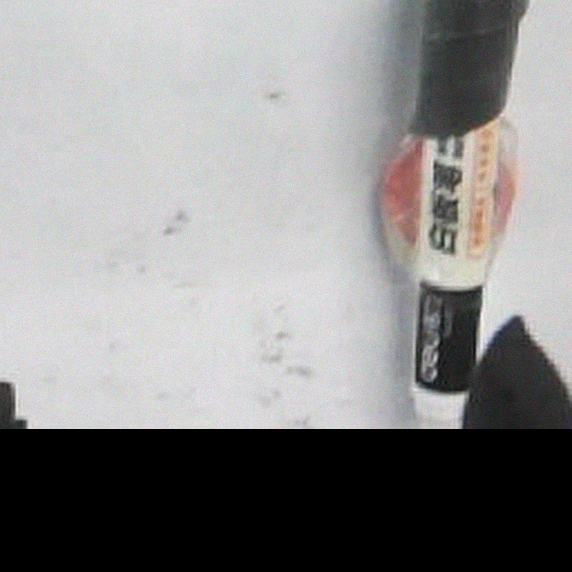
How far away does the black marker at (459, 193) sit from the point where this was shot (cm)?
22.9 centimeters.
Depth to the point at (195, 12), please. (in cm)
24.5 centimeters.
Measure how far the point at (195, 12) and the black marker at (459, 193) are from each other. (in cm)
7.1 centimeters.
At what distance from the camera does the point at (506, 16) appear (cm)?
21.3 centimeters.
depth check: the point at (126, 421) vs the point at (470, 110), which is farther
The point at (126, 421).
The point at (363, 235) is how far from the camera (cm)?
26.0 centimeters.
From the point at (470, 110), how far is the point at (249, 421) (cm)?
10.4 centimeters.
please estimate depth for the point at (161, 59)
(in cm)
24.9 centimeters.
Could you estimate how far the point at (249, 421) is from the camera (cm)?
27.9 centimeters.
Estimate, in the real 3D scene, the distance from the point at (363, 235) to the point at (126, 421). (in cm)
8.0 centimeters.
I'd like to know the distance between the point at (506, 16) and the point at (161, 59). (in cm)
7.9 centimeters.
